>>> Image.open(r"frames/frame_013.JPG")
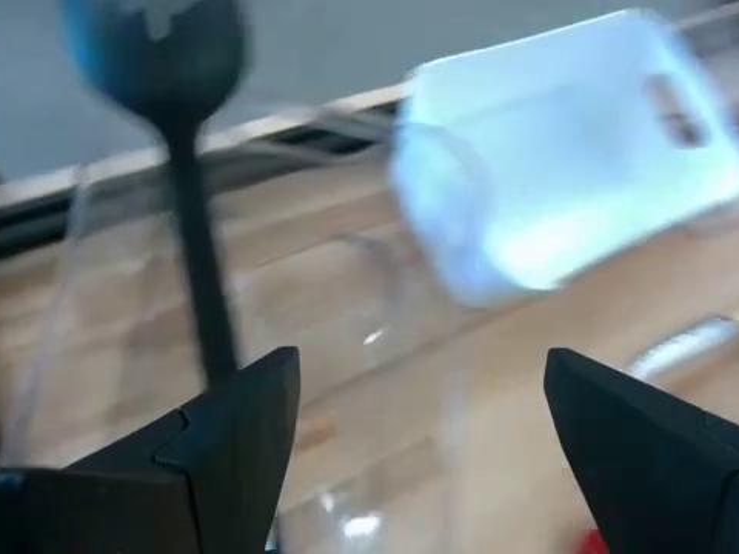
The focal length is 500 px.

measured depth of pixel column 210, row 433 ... 68 mm
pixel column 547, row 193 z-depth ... 354 mm
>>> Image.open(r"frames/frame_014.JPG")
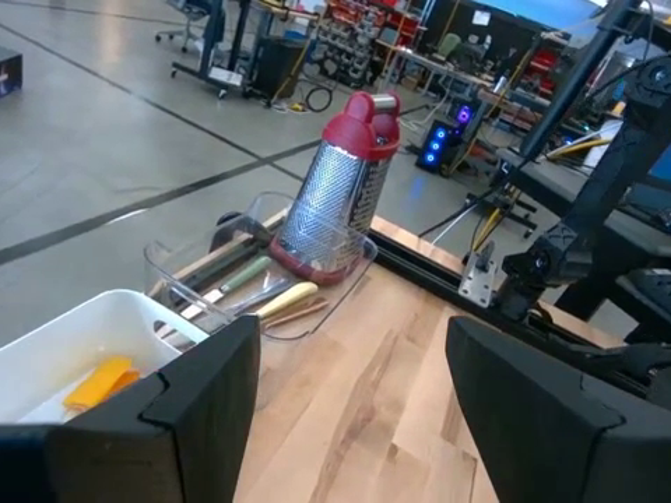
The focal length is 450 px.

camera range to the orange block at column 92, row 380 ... 375 mm
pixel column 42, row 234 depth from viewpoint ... 1810 mm
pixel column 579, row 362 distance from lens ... 685 mm
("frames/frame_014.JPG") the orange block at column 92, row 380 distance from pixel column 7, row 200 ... 2003 mm
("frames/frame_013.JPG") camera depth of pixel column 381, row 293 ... 309 mm
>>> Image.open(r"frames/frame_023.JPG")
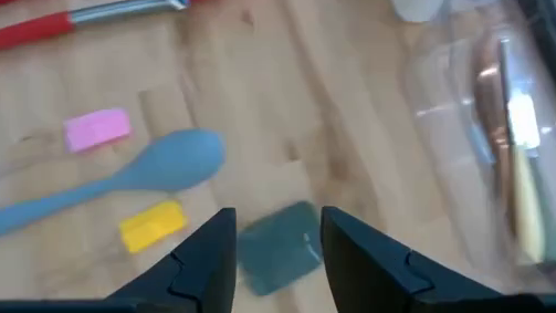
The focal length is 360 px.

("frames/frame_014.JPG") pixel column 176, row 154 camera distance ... 2883 mm
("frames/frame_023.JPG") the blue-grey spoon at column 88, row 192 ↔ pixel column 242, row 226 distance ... 147 mm
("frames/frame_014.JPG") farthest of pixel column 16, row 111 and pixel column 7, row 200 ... pixel column 16, row 111
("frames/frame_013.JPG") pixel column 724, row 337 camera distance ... 354 mm
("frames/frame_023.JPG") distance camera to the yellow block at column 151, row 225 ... 321 mm
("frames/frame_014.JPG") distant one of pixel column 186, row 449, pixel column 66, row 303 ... pixel column 66, row 303
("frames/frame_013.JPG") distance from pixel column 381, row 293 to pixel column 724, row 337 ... 258 mm
